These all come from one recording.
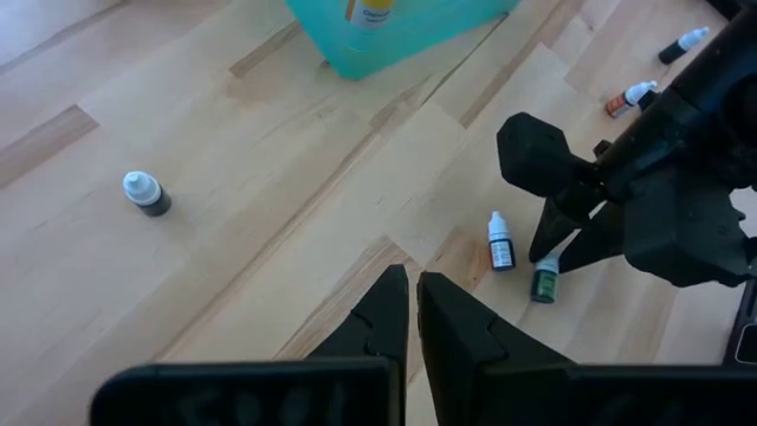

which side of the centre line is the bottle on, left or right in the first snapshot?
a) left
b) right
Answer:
a
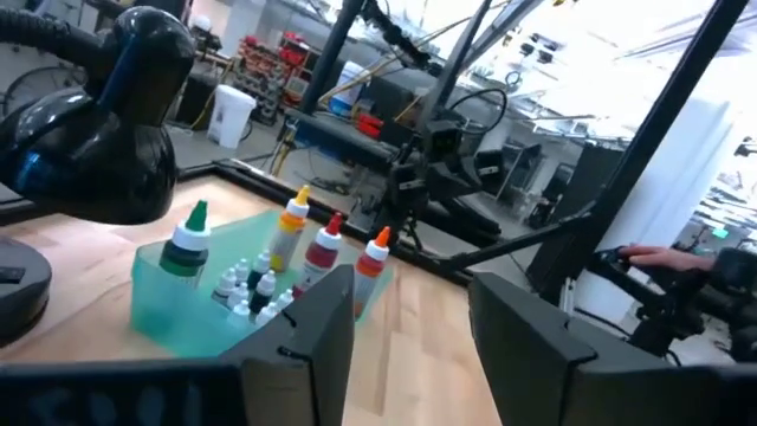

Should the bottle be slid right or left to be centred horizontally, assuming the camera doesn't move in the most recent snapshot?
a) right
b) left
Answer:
a
